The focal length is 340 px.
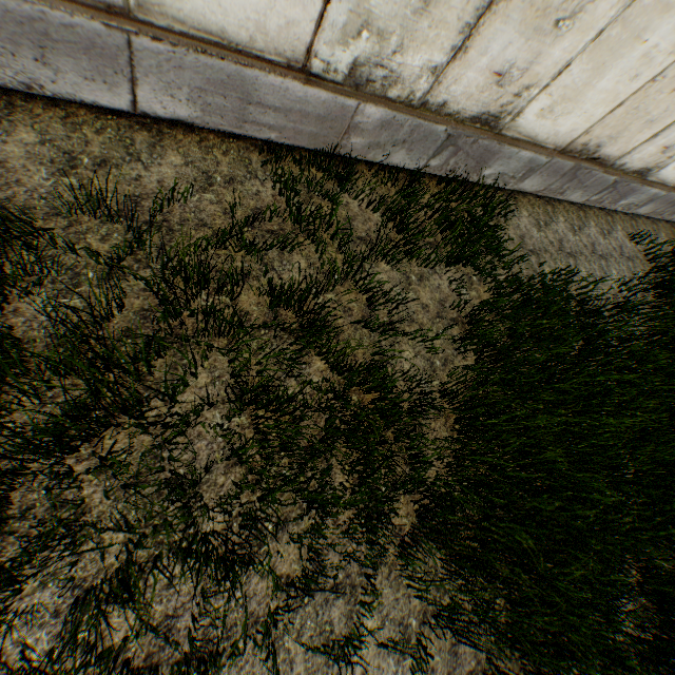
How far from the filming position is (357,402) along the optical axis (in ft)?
9.52

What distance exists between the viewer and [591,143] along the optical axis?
4.48 meters

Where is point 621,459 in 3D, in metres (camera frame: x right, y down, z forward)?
(3.40, 1.46, 4.04)

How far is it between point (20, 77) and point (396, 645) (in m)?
4.82

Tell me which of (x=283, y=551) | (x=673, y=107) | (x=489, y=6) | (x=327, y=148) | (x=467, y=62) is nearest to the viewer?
(x=283, y=551)

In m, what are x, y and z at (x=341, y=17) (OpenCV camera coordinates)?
(0.03, -2.34, 2.47)

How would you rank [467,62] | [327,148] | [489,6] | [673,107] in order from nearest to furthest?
[489,6] → [467,62] → [327,148] → [673,107]

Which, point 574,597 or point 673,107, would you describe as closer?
point 574,597

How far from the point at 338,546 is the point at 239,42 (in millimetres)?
3855

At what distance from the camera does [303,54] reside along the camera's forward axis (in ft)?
8.73

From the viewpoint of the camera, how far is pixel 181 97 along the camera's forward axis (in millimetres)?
2746

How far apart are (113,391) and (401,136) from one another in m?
3.59

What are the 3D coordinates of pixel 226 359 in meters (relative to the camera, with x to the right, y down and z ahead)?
(-0.88, 0.17, 2.67)

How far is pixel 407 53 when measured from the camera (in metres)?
2.82

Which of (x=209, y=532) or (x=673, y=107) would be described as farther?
(x=673, y=107)

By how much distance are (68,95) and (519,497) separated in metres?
5.18

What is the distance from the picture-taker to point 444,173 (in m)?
4.38

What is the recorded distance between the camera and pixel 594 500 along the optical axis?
343cm

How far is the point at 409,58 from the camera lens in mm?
2869

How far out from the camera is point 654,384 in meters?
4.77

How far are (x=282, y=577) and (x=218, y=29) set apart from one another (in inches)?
153

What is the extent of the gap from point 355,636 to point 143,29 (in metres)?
4.50
